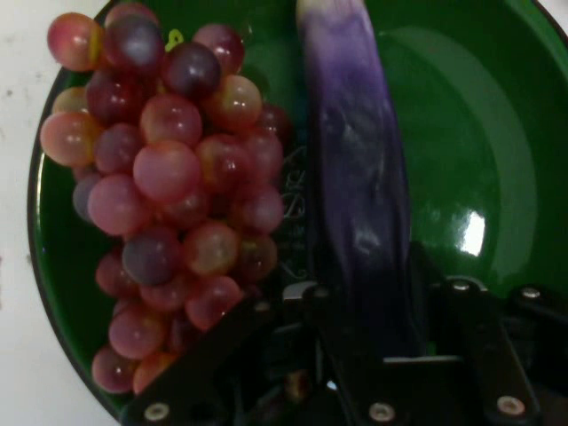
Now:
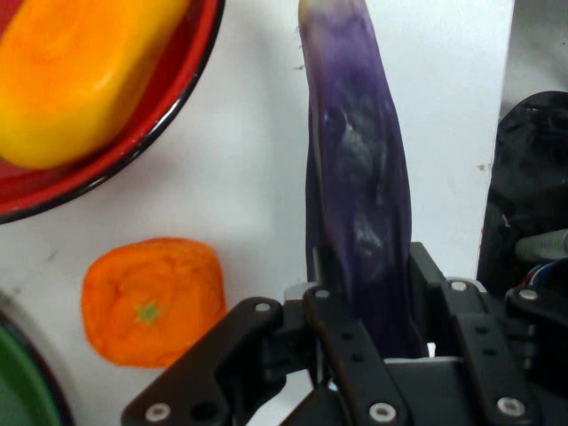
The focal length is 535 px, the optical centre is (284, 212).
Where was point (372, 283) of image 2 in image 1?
moved
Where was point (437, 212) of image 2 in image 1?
out of view
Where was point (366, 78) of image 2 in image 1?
moved
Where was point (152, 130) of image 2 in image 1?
out of view
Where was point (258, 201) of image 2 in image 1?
out of view
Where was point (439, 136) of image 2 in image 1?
out of view
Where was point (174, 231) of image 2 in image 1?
out of view
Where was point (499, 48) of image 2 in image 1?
out of view
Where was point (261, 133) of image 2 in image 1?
out of view
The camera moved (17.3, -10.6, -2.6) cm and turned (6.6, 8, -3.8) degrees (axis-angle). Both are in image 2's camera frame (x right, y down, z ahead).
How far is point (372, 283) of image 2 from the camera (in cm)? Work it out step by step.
In image 1: it moved, so can't triangulate
Depth by eye ≈ 17.1 cm
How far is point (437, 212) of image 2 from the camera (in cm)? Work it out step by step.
In image 1: out of view, so can't triangulate
Depth by eye ≈ 26.7 cm
